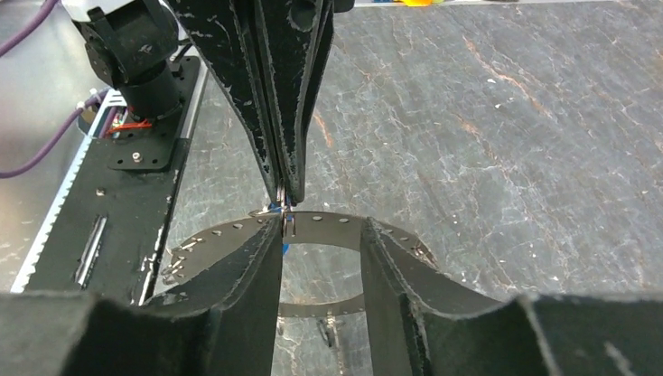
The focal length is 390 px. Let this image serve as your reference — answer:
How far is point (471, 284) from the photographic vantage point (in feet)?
1.18

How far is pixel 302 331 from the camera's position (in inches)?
13.25

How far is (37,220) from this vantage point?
0.40 m

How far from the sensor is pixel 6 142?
46.4 cm

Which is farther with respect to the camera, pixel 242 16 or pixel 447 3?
pixel 447 3

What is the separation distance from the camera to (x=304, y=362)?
0.32 meters

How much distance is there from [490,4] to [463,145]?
0.32m

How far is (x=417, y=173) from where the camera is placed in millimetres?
430

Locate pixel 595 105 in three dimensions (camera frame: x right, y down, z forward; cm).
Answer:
(32.9, -10.3, 48.6)

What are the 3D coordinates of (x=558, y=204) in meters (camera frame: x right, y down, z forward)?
(0.235, 0.017, 0.406)

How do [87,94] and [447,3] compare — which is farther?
[447,3]

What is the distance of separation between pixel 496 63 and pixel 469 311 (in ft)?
1.78

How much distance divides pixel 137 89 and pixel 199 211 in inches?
6.08

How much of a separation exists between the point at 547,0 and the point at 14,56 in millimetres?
875

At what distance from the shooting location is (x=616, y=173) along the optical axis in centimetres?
42.6

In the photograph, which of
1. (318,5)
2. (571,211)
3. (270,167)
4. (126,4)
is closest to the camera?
(318,5)

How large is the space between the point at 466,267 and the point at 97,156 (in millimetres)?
420

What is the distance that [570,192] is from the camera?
414 millimetres

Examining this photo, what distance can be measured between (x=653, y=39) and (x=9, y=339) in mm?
753

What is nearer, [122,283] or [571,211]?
[122,283]

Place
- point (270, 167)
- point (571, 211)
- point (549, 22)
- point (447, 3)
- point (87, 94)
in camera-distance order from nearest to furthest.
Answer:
1. point (270, 167)
2. point (571, 211)
3. point (87, 94)
4. point (549, 22)
5. point (447, 3)

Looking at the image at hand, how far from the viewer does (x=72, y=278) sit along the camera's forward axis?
0.36 m

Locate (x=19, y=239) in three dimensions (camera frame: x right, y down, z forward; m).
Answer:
(-0.315, 0.052, 0.387)
